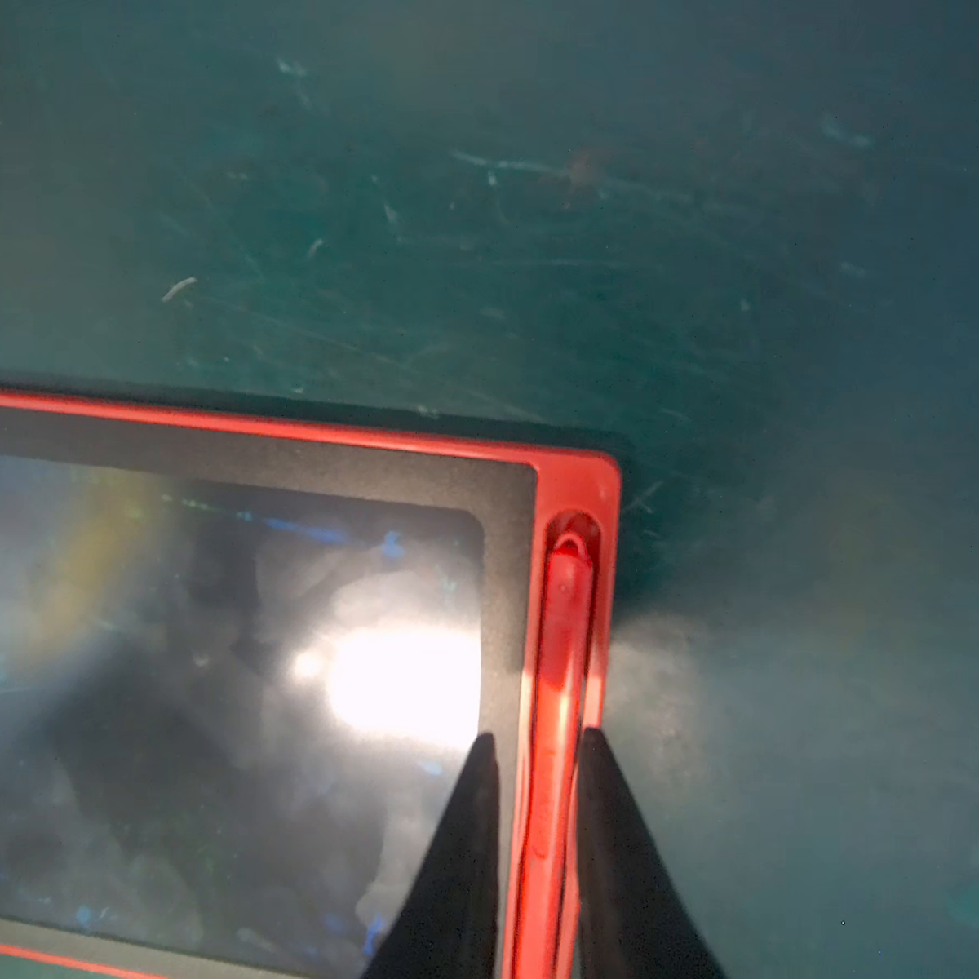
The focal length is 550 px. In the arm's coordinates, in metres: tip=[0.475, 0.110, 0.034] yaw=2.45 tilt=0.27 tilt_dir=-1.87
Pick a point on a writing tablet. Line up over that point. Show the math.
Writing tablet: at (136, 650)
Where the gripper would land: (556, 739)
Gap right in the image ≈ -0.096 m
Gap up in the image ≈ 0.005 m
Image right, in the arm's axes = (cos(yaw), sin(yaw)) = (cos(2.45), sin(2.45)) = (-0.770, 0.638)
Image up, in the arm's axes = (-sin(yaw), cos(yaw)) = (-0.638, -0.770)
Move = gap right * image right + gap up * image up = -0.096 * (-0.770, 0.638) + 0.005 * (-0.638, -0.770) = (0.071, -0.065) m
Target = tip + move = (0.475, 0.110) + (0.071, -0.065) = (0.546, 0.045) m
Length of the move = sqrt(0.071^2 + (-0.065)^2) = 0.096 m
Lined up to begin with (within 0.02 m)? 0.096 >= 0.02, so no
